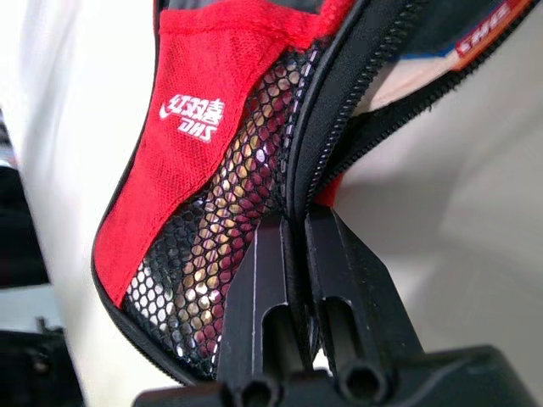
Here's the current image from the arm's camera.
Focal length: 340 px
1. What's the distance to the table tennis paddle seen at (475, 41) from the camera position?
The table tennis paddle seen at (475, 41) sits about 0.077 m away.
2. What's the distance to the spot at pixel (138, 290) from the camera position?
The spot at pixel (138, 290) sits about 0.121 m away.
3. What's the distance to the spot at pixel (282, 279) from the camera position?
The spot at pixel (282, 279) sits about 0.068 m away.
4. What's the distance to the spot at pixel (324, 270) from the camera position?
The spot at pixel (324, 270) sits about 0.067 m away.
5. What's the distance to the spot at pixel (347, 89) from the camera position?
The spot at pixel (347, 89) sits about 0.079 m away.
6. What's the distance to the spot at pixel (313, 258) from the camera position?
The spot at pixel (313, 258) sits about 0.071 m away.
